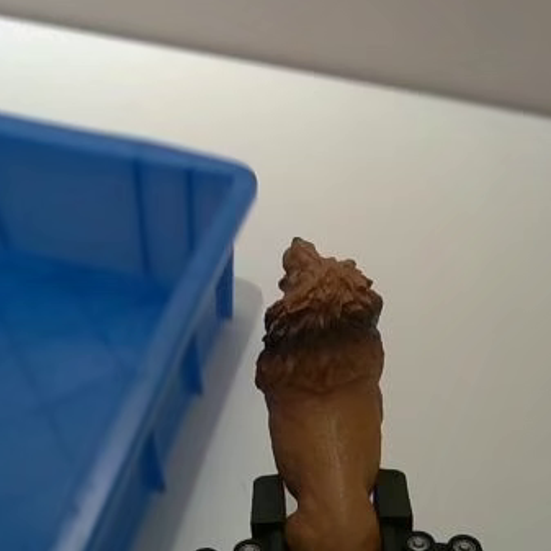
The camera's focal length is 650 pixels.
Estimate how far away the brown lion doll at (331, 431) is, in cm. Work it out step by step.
Actual size: about 2.8 cm
Opposite edges: (270, 431), (381, 431)
Size in the image = 381 - 270 = 111 px
Depth = focal length * actual size / size in the image = 650 * 2.8 / 111 = 16.4 cm
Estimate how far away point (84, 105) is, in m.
0.422
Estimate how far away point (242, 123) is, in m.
0.426
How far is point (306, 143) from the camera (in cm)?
41.9
